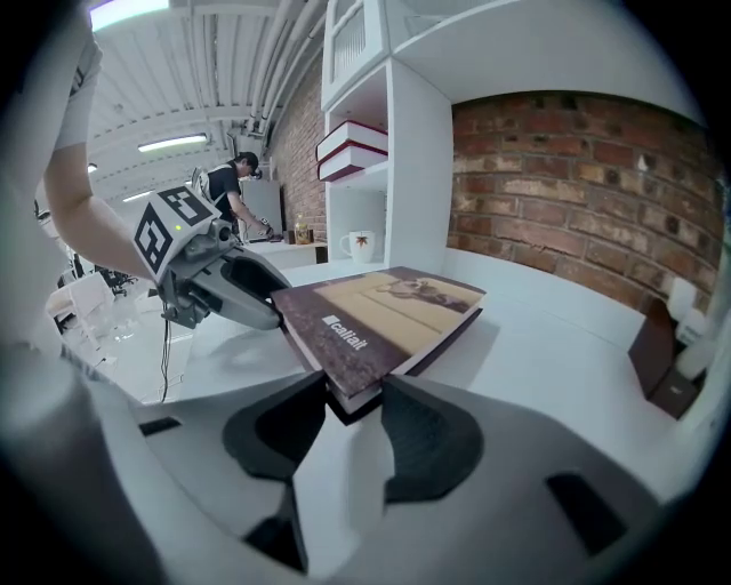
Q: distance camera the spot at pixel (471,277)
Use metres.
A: 0.417 metres
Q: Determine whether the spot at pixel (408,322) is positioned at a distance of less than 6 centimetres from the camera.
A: No
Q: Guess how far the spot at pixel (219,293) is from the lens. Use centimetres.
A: 14.4 centimetres
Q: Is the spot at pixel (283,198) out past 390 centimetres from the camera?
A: No
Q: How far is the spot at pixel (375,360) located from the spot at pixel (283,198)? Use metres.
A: 2.714 metres
